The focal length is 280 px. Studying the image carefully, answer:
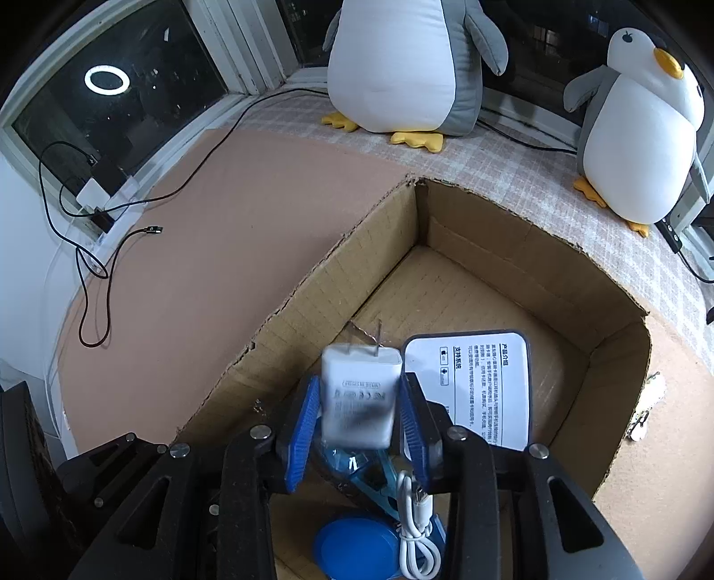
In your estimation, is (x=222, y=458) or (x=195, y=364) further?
(x=195, y=364)

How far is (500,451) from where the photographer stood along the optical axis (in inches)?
2.76

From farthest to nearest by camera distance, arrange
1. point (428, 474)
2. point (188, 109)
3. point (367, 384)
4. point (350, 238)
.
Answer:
point (188, 109)
point (350, 238)
point (367, 384)
point (428, 474)

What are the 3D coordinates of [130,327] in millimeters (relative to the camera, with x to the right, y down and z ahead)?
(-256, 20, 230)

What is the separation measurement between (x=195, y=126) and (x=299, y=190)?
36.2 cm

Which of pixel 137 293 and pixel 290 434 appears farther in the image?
pixel 137 293

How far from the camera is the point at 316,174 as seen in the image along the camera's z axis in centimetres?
25.1

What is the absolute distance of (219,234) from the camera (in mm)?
246

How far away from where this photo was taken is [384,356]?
118mm

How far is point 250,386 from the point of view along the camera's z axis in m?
0.137

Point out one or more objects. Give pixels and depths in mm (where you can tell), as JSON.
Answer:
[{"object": "white charger", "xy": [359, 397], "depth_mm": 116}, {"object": "cardboard box", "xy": [616, 357]}]

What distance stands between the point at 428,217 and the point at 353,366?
0.113 metres

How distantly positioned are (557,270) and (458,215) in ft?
0.221

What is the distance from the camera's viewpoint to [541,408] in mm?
133

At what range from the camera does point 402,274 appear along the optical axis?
0.606 ft

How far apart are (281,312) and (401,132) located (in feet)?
0.789

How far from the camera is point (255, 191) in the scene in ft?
0.854

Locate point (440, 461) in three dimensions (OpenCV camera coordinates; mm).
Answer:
(23, 44, 68)
